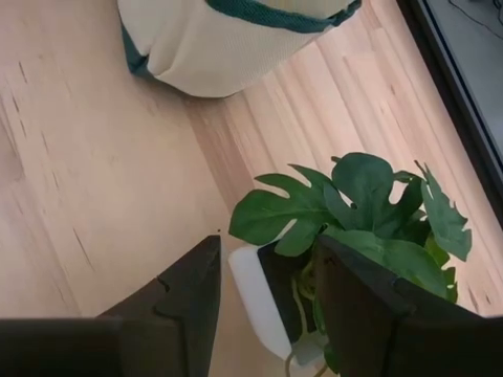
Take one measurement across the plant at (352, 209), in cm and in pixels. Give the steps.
True size ≈ 8.9 cm
Opposite edges: (285, 191), (470, 242)
Size in pixels = √((470 − 285)² + (242 − 191)²) = 192 px
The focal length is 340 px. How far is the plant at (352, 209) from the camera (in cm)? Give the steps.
Depth = focal length × true size ÷ size in pixels = 340 × 8.9 ÷ 192 = 15.8 cm
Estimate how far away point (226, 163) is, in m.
0.250
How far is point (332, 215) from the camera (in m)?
0.141
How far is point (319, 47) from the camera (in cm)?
30.8
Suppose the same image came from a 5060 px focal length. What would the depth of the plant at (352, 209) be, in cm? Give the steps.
Depth = focal length × true size ÷ size in pixels = 5060 × 8.9 ÷ 192 = 234.6 cm
